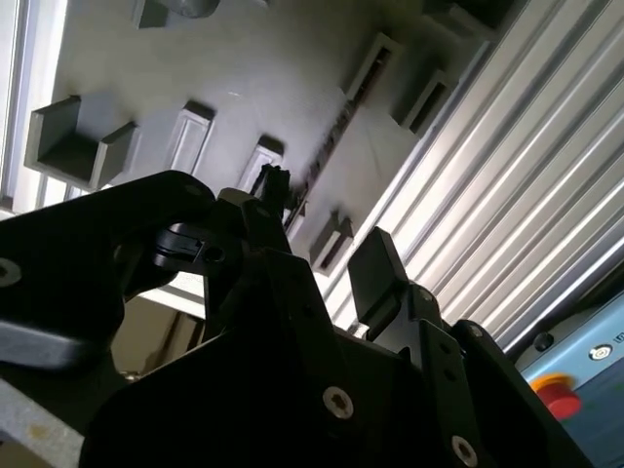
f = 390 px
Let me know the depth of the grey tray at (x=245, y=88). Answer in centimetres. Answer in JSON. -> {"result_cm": 22.3}
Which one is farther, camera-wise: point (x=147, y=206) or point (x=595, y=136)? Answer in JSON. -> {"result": "point (x=595, y=136)"}
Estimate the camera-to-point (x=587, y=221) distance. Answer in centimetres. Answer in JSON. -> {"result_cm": 28.3}
